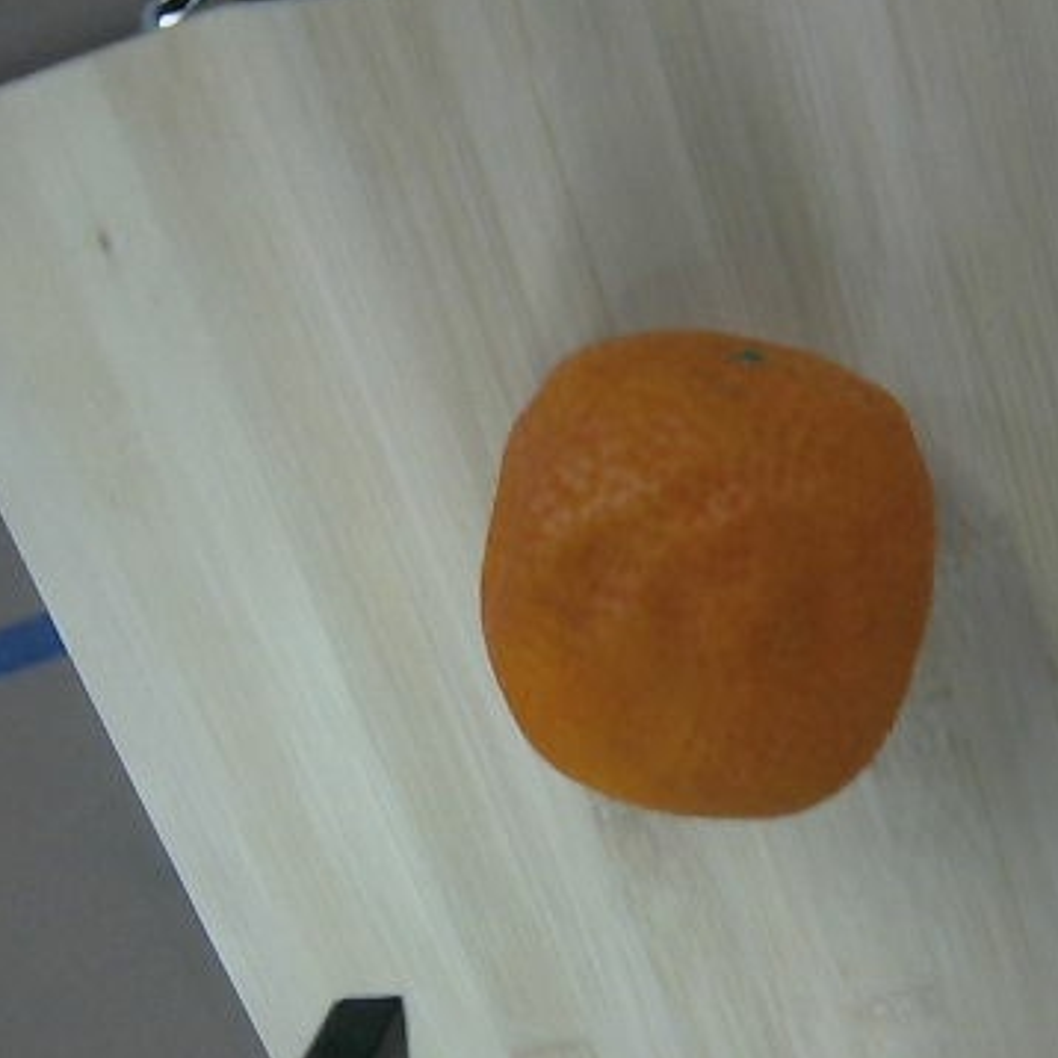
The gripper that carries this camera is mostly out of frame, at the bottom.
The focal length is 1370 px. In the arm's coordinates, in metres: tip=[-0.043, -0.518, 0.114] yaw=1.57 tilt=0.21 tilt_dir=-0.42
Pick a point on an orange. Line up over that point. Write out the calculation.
Orange: at (707, 571)
Where the gripper would land: (822, 676)
Error right in the picture ≈ -0.015 m
Error up in the picture ≈ 0.045 m
Picture right, in the arm's axes = (cos(yaw), sin(yaw)) = (cos(1.57), sin(1.57)) = (0.001, 1.000)
Picture up, in the arm's axes = (-sin(yaw), cos(yaw)) = (-1.000, 0.001)
Move = error right × picture right + error up × picture up = -0.015 × (0.001, 1.000) + 0.045 × (-1.000, 0.001) = (-0.045, -0.015) m
Target = tip + move = (-0.043, -0.518) + (-0.045, -0.015) = (-0.088, -0.533) m
Distance to move = √((-0.045)² + (-0.015)²) = 0.047 m
Already lined up (within 0.02 m)? 0.047 ≥ 0.02, so no
